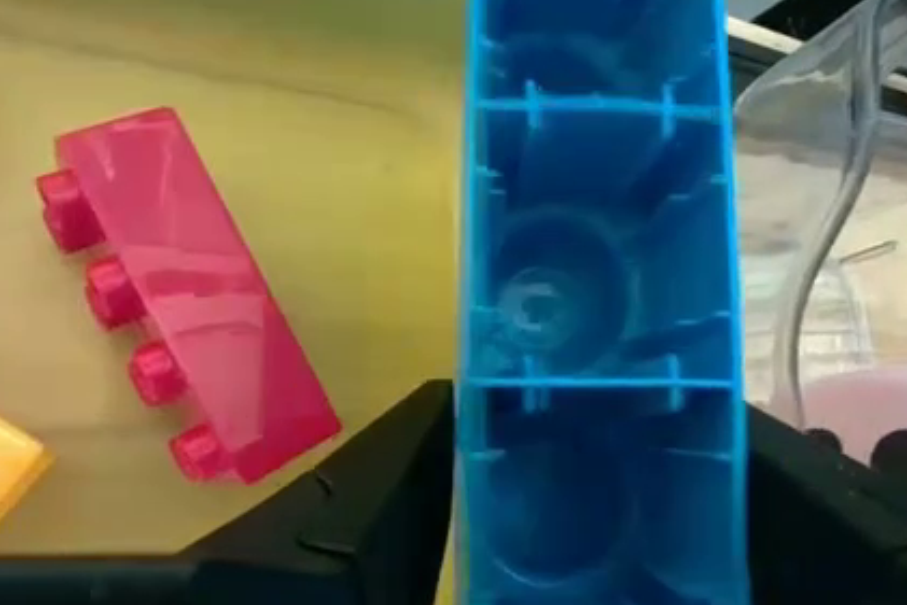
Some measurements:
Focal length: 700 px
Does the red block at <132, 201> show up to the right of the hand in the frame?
No.

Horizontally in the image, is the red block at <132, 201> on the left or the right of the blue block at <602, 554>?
Left.

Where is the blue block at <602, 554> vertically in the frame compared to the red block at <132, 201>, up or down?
Down.

